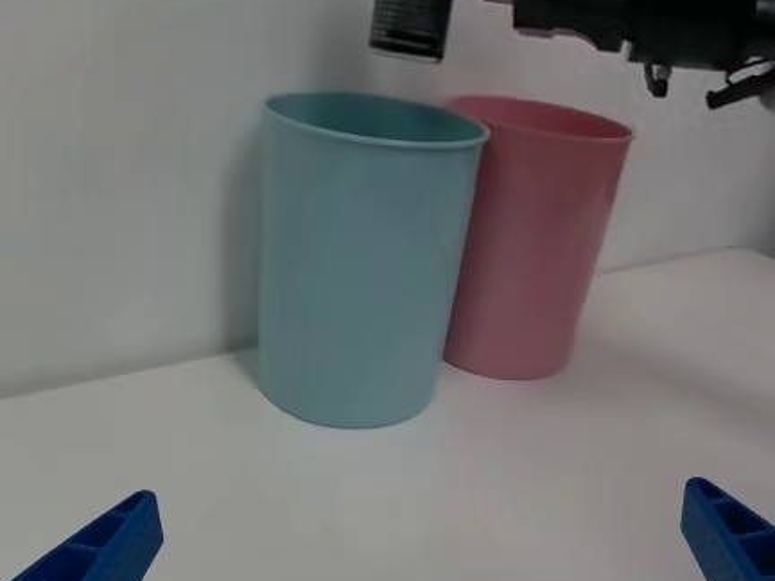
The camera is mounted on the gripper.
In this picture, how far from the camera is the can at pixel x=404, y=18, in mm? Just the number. 415
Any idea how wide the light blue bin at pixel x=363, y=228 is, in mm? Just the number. 133
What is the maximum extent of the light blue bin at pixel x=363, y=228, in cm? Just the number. 25.7
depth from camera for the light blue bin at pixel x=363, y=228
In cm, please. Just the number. 43.8
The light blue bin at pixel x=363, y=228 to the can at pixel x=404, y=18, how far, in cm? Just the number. 12.6
